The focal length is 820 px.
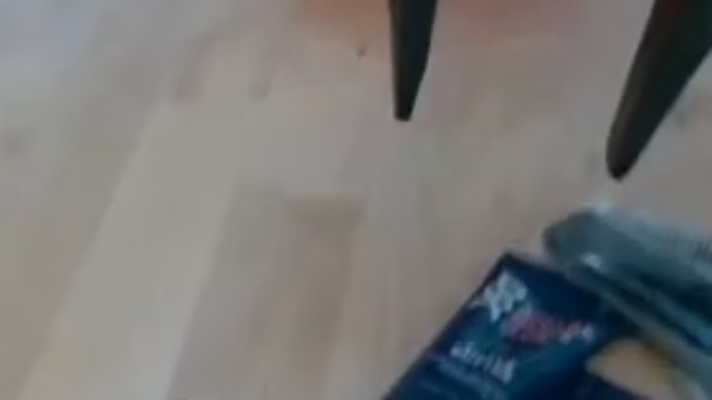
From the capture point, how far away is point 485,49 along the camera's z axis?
369mm

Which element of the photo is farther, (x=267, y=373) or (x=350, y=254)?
(x=350, y=254)

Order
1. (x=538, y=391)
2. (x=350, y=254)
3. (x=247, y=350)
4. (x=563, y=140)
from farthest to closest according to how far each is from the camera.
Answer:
(x=563, y=140), (x=350, y=254), (x=247, y=350), (x=538, y=391)

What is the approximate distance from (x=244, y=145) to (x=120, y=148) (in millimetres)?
51

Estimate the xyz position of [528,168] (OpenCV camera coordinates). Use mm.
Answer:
(61, -11, 314)

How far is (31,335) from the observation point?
26.0 centimetres

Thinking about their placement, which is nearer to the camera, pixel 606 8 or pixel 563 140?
pixel 563 140

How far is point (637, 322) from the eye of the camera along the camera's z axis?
0.26 m

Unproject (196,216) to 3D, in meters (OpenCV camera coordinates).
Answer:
(-0.059, 0.006, 0.299)

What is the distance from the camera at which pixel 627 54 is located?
14.35 inches

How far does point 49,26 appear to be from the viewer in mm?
396

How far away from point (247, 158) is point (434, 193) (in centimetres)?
7.4

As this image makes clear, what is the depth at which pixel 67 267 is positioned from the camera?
282 mm

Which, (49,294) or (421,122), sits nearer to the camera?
(49,294)

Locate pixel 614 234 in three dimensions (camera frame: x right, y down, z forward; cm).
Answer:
(8.3, 1.2, 28.2)

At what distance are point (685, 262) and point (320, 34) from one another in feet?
0.61

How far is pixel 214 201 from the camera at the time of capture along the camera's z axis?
0.30 meters

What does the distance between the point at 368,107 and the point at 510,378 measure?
5.93 inches

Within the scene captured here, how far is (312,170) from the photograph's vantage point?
315 millimetres

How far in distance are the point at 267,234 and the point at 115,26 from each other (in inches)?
6.37

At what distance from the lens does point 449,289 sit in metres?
0.27

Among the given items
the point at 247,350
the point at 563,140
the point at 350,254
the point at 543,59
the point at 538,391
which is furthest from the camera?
the point at 543,59

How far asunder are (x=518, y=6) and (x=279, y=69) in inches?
4.43
